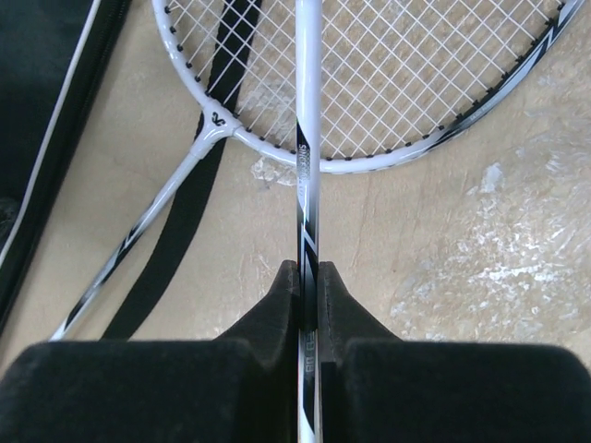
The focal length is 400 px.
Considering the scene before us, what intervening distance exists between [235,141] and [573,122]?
17.4 centimetres

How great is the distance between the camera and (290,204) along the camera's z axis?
23.0 centimetres

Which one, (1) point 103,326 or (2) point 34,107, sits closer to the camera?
(2) point 34,107

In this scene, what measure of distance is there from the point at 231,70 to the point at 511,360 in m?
0.217

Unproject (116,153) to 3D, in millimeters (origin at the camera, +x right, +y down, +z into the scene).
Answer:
(-108, -41, 249)

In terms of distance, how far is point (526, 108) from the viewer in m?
0.191

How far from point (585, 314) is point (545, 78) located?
12.5 centimetres

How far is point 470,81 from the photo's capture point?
194 millimetres

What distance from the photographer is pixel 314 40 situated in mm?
102

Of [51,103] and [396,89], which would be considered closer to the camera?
[396,89]

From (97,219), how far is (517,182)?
249mm

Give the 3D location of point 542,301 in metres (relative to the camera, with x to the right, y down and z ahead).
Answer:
(0.134, 0.043, 0.209)

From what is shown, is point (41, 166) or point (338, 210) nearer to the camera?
point (338, 210)

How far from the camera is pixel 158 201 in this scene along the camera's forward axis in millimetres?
249

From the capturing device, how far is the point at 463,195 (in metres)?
0.207

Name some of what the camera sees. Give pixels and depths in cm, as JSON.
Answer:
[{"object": "racket", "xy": [308, 138], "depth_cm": 10.7}]

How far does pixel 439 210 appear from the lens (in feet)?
0.694

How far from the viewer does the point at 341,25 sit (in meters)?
0.203
